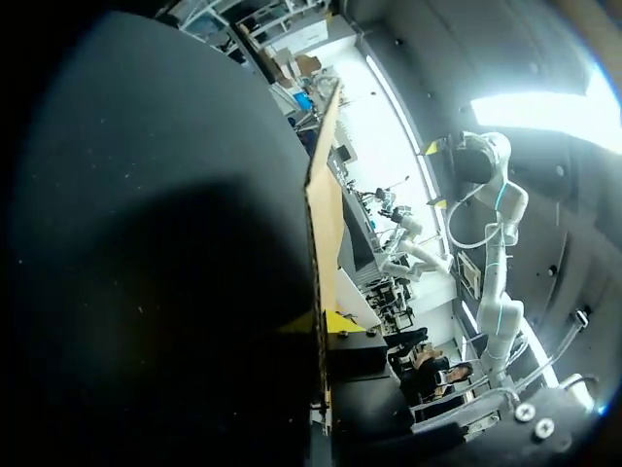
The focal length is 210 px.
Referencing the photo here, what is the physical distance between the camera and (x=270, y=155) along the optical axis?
32.4 cm

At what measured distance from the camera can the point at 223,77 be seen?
0.826ft

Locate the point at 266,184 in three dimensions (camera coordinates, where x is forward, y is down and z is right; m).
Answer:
(0.265, -0.077, -0.073)

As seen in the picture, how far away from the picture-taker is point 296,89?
1362 mm

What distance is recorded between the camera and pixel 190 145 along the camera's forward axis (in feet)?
0.47

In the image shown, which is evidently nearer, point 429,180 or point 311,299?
point 311,299

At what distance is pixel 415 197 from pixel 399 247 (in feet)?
12.35

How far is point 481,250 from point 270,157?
5.00 metres

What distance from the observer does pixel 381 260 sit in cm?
204.1

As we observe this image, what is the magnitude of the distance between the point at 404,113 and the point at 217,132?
467.4 cm

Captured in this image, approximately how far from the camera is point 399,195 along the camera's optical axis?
4.62 meters

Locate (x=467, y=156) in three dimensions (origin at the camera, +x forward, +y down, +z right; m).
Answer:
(0.288, -0.160, 0.279)

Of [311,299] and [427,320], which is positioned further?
[427,320]

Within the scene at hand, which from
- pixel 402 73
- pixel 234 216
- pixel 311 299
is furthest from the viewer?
pixel 402 73

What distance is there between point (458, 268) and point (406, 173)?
2862mm

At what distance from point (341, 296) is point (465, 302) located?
581.1 centimetres

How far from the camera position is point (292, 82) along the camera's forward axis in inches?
44.89

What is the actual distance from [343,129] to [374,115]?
81.0cm

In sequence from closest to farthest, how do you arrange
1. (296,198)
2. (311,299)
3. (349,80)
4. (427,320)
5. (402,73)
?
1. (311,299)
2. (296,198)
3. (402,73)
4. (349,80)
5. (427,320)

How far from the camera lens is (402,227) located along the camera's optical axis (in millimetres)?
1480

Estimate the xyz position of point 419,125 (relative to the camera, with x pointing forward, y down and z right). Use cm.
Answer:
(357.5, -253.1, 217.0)

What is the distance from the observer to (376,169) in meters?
4.42

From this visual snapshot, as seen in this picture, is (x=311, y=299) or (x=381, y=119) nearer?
(x=311, y=299)
